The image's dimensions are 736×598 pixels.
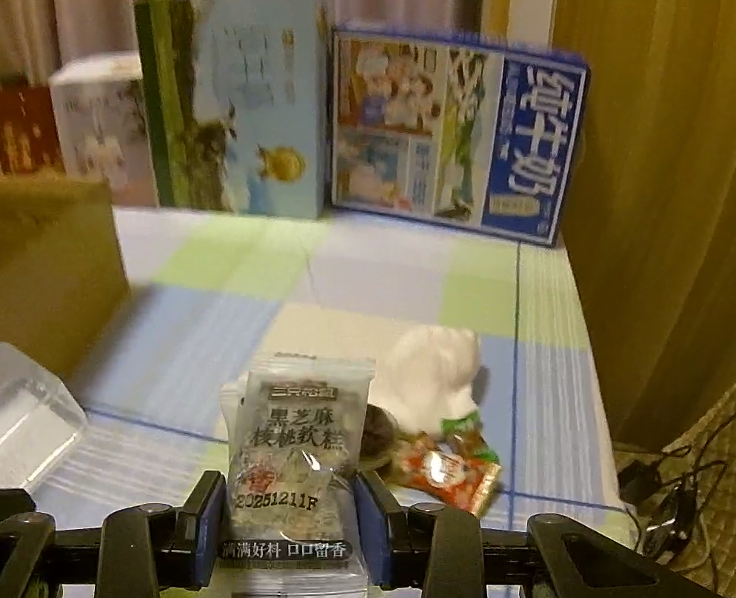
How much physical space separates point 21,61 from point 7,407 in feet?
6.00

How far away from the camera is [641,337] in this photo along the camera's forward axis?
0.83 meters

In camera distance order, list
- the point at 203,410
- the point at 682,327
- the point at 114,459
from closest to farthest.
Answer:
the point at 114,459
the point at 203,410
the point at 682,327

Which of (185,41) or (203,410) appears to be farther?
(185,41)

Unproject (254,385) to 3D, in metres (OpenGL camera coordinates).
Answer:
(-0.032, -0.024, -0.152)

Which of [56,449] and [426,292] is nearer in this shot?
[56,449]

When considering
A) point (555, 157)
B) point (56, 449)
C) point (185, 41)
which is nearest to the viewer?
point (56, 449)

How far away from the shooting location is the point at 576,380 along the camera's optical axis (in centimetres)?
46.8

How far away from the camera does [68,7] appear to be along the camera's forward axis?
1334 mm

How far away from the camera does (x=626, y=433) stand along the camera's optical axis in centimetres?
94.7

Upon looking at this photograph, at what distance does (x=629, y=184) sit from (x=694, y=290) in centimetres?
22.3

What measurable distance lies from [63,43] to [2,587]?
1.82 metres

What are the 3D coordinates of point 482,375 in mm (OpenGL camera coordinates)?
(99, -64, -465)

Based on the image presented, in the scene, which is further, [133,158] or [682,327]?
[682,327]

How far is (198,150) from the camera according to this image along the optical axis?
616 millimetres

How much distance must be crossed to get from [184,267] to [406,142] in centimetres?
28.6

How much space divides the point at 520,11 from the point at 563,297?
0.51 metres

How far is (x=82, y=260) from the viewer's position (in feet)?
1.39

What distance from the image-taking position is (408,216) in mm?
668

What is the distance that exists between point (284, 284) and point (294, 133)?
6.94 inches

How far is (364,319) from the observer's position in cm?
51.5

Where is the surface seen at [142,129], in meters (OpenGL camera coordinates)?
(-0.262, 0.209, -0.601)

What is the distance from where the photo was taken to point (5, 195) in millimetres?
459
